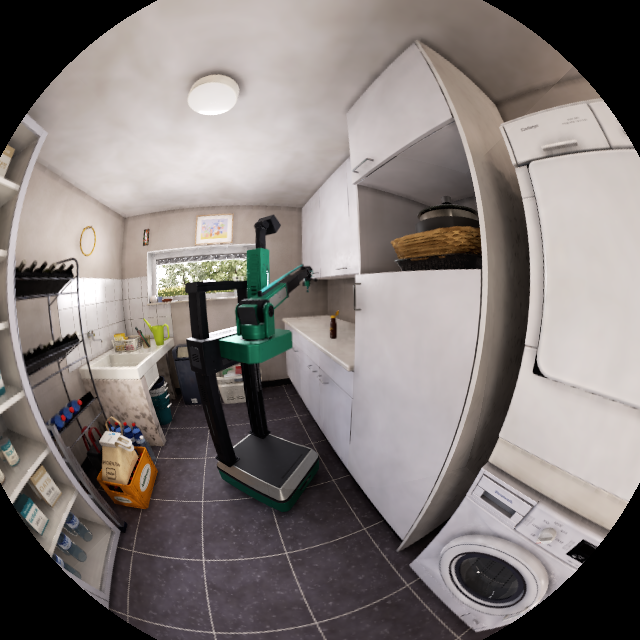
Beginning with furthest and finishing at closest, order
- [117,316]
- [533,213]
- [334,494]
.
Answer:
[117,316] > [334,494] > [533,213]

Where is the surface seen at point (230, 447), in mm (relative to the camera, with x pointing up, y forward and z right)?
(-762, 1061, -535)

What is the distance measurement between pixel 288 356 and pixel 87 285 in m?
2.405

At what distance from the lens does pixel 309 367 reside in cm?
165.0

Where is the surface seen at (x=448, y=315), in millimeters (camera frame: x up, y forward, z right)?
(12, 510, 345)

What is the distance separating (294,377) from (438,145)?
234.8cm

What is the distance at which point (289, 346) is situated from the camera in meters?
1.134

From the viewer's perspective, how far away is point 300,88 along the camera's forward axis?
0.619m

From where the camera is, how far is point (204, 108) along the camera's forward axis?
57.0cm

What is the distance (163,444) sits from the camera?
52.09 inches

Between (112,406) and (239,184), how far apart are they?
2332mm

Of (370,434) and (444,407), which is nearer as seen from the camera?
(444,407)

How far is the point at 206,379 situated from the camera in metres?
0.952

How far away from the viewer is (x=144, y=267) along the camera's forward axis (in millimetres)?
1930

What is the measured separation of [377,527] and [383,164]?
180.9cm

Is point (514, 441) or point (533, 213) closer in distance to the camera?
point (533, 213)

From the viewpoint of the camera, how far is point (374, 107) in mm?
605

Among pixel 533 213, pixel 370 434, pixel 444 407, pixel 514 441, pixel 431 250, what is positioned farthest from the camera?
pixel 370 434

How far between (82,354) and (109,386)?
1.424 ft

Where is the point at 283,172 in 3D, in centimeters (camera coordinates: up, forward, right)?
(128.7, 156.5, -31.8)

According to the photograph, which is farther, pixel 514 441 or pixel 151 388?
pixel 151 388

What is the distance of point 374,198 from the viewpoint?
36.79 inches

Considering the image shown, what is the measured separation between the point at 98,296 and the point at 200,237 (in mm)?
1356
